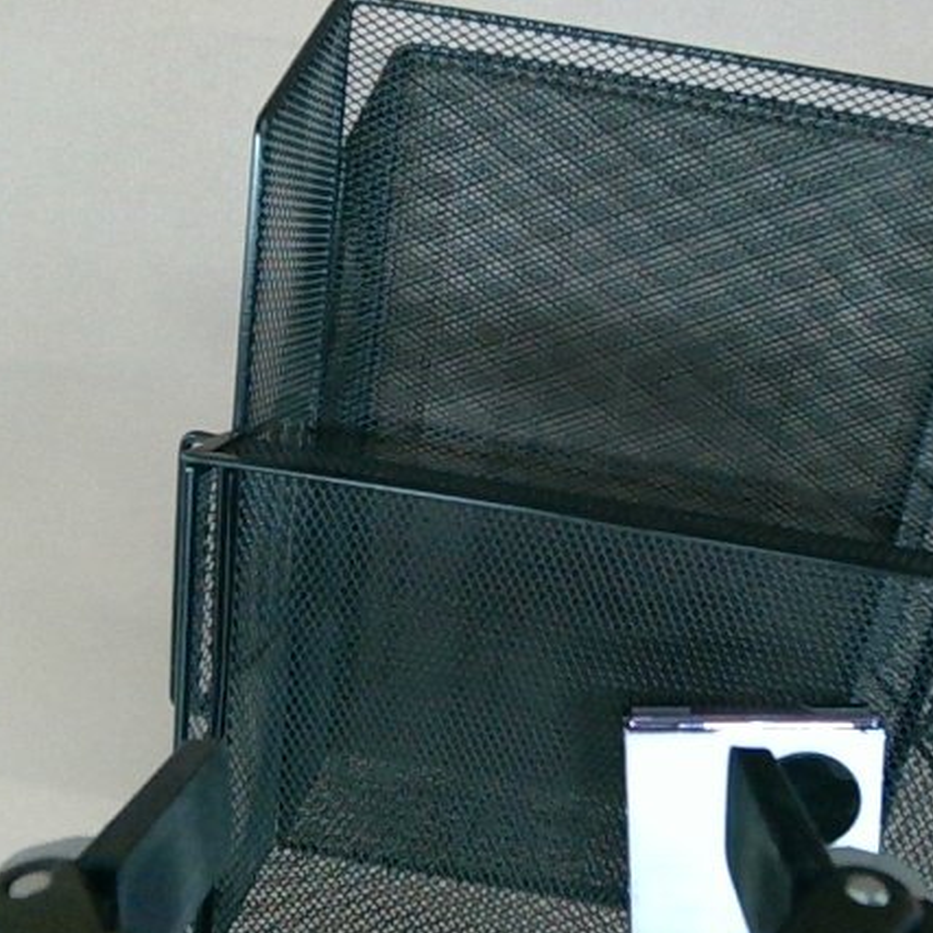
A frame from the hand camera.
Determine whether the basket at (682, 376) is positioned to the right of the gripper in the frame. yep
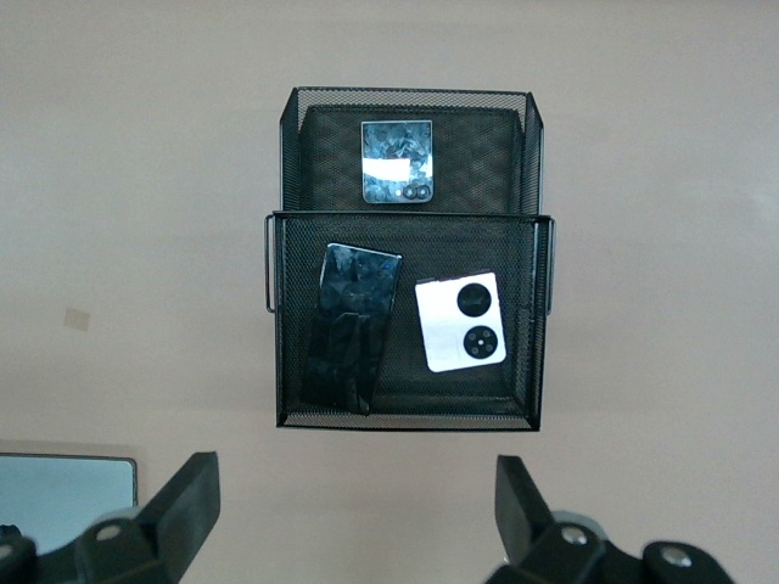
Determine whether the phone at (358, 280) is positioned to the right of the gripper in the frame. nope
